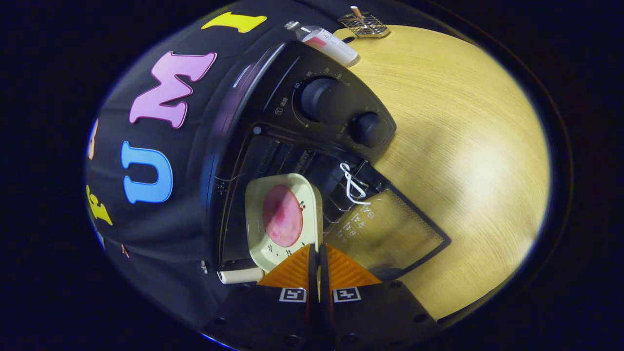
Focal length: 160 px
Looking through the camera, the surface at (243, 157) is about 0.104 m away.
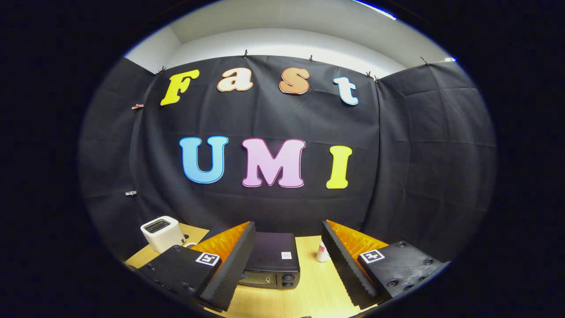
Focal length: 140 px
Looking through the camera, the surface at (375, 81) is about 0.900 m away.
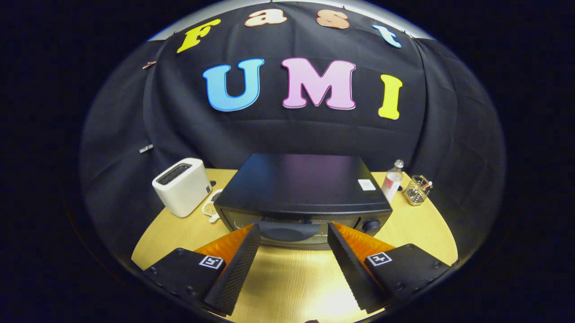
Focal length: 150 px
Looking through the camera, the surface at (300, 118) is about 0.677 m away.
